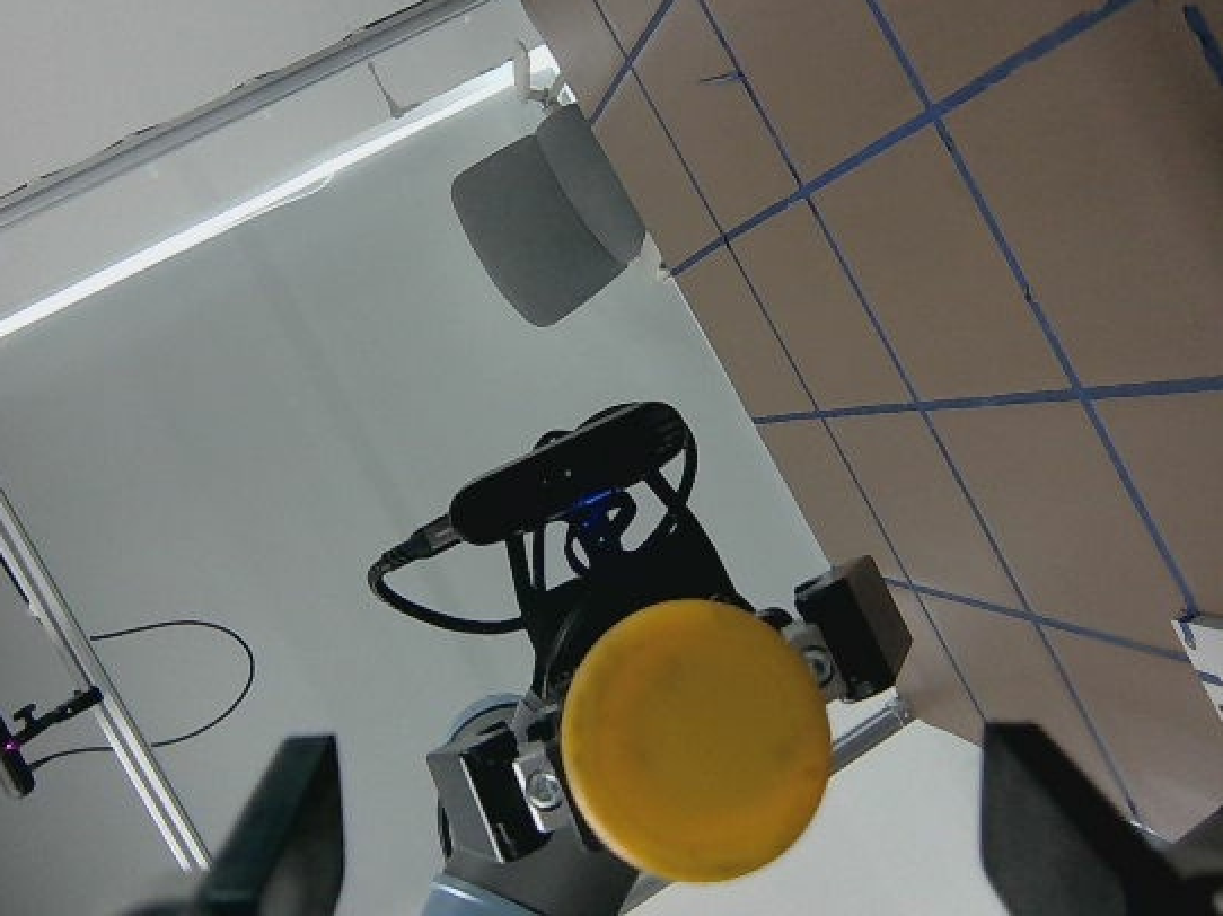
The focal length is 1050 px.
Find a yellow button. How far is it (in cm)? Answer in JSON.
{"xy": [696, 723], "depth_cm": 17.0}
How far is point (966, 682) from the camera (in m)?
1.26
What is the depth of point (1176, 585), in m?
0.80
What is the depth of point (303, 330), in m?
2.48
